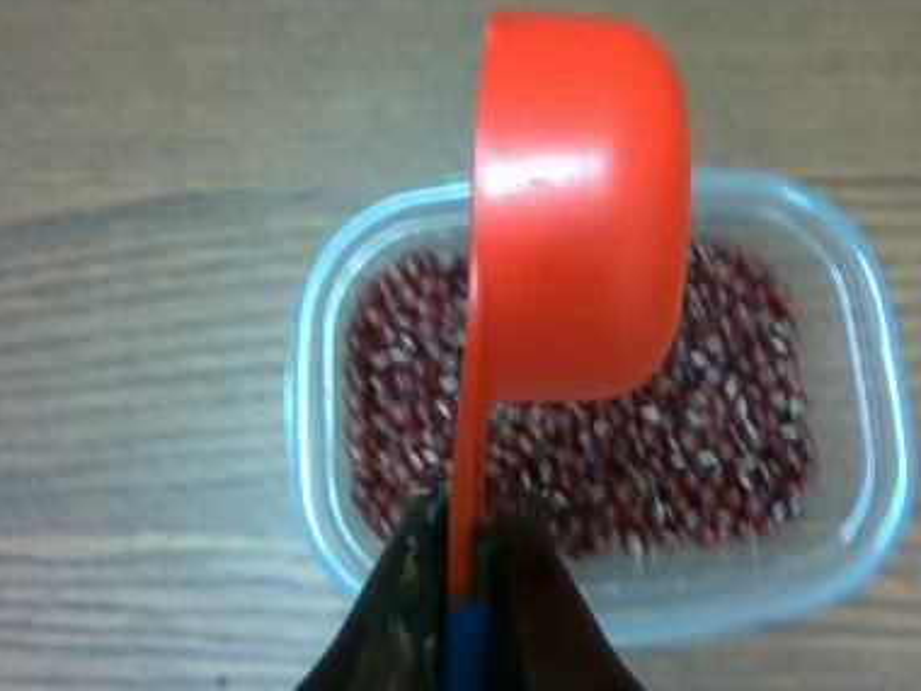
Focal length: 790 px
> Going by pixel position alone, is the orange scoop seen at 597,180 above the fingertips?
Yes.
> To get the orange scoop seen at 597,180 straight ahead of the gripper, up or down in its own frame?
Move up.
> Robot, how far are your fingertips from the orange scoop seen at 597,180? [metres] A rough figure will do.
My estimate: 0.05 metres.
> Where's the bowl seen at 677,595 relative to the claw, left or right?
The answer is right.
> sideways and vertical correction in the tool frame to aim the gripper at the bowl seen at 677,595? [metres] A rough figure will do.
It's 0.05 metres to the right and 0.09 metres down in the gripper's frame.
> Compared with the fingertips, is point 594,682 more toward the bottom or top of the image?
Point 594,682 is nearer the bottom of the image than the fingertips.
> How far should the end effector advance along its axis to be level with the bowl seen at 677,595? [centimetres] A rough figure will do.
About 7 centimetres, forward only.
